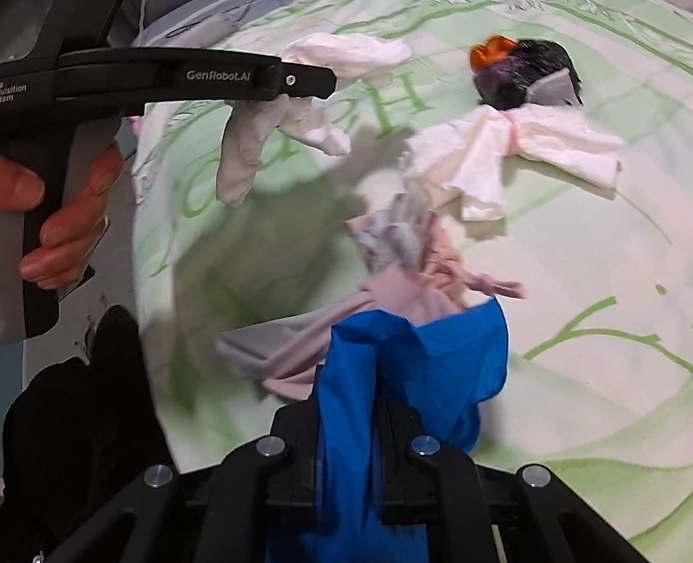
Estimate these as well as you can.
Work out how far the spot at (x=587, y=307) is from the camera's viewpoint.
143 mm
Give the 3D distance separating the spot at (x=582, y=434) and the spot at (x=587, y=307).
60 mm
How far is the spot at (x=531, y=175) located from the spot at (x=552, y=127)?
34 mm
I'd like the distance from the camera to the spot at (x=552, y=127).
177 mm
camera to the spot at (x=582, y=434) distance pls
114 mm
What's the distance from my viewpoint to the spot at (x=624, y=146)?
188 mm
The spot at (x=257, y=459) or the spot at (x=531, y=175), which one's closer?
the spot at (x=257, y=459)
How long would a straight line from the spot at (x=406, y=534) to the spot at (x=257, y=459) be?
45 mm
